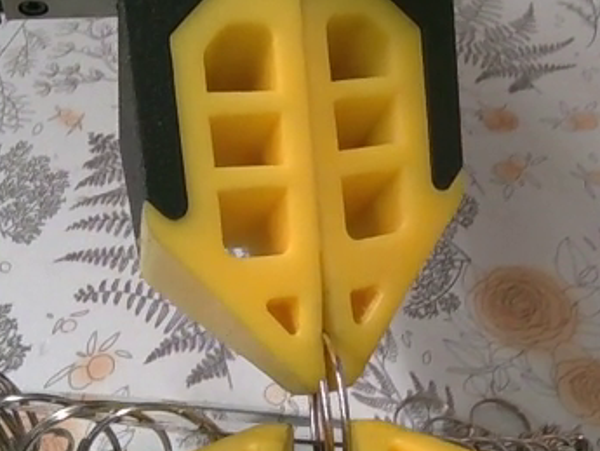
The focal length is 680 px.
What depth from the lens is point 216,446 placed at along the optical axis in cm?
8.3

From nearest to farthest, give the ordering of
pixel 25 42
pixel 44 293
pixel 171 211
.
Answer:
1. pixel 171 211
2. pixel 44 293
3. pixel 25 42

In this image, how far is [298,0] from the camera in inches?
3.97

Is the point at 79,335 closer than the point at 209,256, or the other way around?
the point at 209,256

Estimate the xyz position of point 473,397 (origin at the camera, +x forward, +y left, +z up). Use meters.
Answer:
(0.246, -0.063, -0.062)

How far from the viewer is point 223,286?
9.8 centimetres

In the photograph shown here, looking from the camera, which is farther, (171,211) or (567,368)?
(567,368)

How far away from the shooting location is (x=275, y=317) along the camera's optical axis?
104mm

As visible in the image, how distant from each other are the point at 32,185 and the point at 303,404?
0.171 meters

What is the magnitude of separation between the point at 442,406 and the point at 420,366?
0.017 metres

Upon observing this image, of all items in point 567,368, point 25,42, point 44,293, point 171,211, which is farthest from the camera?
point 25,42

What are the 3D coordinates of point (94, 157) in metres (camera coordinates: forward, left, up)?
(0.336, 0.101, 0.034)

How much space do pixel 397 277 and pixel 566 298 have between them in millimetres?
192

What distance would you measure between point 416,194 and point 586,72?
31.4 centimetres

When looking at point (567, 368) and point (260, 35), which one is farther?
point (567, 368)

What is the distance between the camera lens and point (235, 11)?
98mm

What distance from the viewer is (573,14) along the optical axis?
41.5 centimetres

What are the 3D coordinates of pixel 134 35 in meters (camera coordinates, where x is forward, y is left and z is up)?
(0.094, 0.023, 0.026)

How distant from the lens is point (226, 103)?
0.098 meters

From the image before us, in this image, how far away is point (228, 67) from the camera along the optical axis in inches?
4.14

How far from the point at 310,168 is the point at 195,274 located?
23 millimetres

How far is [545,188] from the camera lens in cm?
31.5
